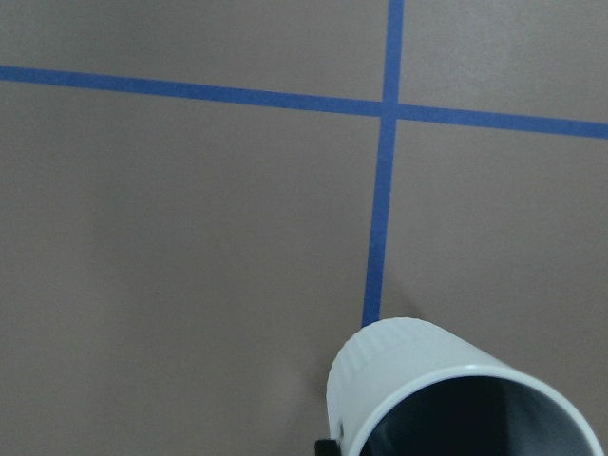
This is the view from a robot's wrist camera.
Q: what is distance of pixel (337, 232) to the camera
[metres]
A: Around 0.267 m.
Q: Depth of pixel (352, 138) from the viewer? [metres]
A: Close to 0.273 m.
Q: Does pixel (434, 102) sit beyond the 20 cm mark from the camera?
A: yep
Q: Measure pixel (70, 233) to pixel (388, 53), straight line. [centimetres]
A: I'd say 22.8 cm.
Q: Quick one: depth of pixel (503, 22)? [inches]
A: Estimated at 11.0 in.
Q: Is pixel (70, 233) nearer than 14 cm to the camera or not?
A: nope
